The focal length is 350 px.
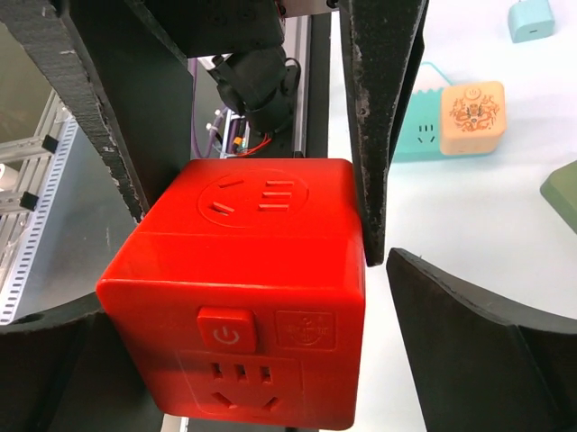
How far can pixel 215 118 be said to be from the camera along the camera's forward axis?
578 millimetres

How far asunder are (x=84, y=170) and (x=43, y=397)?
0.707 m

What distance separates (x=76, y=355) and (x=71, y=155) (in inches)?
29.88

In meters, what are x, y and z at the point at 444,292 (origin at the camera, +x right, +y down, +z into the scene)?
(0.044, 0.021, 0.101)

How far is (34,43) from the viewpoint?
9.2cm

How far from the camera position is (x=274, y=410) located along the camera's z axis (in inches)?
4.11

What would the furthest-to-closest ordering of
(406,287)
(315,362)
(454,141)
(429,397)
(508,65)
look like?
(508,65), (454,141), (406,287), (429,397), (315,362)

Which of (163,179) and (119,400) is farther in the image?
(163,179)

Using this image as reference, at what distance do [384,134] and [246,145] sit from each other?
459 mm

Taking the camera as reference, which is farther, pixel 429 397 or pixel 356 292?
pixel 429 397

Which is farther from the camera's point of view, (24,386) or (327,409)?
(327,409)

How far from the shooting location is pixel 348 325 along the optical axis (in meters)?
0.081

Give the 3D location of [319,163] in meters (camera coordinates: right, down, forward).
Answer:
(0.009, -0.020, 0.125)

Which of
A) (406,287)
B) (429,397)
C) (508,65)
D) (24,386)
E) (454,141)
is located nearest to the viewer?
(24,386)

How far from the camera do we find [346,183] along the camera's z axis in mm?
115

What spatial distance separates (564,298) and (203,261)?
37.7cm

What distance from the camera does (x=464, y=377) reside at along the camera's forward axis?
0.289 ft

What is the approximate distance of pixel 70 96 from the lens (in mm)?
99

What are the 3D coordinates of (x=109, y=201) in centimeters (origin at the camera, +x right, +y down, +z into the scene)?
(-31.9, -3.1, 61.0)

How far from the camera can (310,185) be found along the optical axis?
114 mm

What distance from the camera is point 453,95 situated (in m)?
0.346

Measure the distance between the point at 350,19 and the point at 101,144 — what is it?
0.079 meters

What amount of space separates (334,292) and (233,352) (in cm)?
3.3
